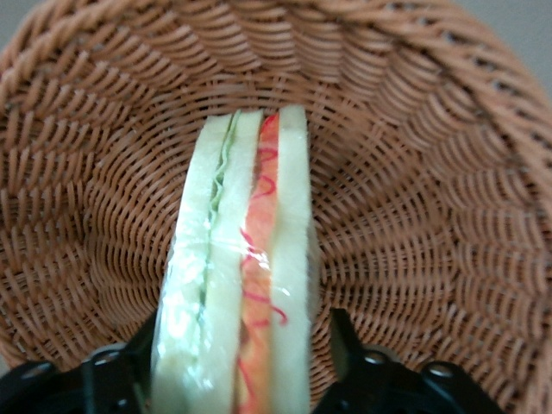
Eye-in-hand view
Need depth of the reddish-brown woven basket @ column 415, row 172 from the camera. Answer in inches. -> approximately 6.6 in
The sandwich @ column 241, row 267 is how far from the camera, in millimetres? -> approximately 114 mm
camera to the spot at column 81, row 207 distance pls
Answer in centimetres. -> approximately 19.8 cm
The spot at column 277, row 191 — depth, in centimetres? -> approximately 12.6 cm
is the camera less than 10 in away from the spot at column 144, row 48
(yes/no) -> yes
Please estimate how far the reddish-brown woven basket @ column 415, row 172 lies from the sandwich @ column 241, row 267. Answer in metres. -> approximately 0.104 m
